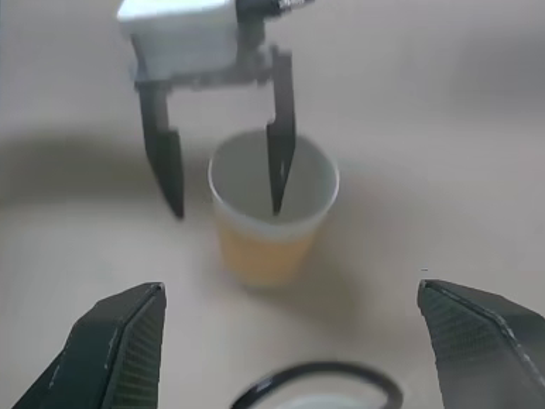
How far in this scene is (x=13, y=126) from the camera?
1.388 feet

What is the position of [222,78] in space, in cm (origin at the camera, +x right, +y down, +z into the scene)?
(-2.3, -5.7, 26.0)

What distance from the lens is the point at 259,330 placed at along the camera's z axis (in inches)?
13.36

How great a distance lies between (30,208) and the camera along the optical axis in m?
0.380

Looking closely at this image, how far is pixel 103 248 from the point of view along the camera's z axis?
36.6 centimetres

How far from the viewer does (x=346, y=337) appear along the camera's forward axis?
34.4 centimetres

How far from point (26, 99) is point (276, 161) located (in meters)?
0.250

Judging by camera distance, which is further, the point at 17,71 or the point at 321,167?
the point at 17,71

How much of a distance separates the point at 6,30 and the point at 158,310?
0.477m

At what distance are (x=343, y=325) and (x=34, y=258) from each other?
0.674 feet

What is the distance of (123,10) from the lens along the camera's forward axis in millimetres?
227

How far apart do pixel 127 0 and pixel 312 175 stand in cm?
14.2

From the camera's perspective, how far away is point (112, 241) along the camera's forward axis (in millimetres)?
369

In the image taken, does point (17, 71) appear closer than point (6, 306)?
No

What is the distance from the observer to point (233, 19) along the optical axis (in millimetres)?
230

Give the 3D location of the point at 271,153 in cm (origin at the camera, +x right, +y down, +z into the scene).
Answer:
(-0.1, -2.7, 29.8)

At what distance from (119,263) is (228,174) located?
0.101 meters

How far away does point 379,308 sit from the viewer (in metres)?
0.358

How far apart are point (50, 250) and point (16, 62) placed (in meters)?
0.190

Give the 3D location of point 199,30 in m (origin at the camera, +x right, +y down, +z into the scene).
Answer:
(-0.030, -0.071, 0.232)
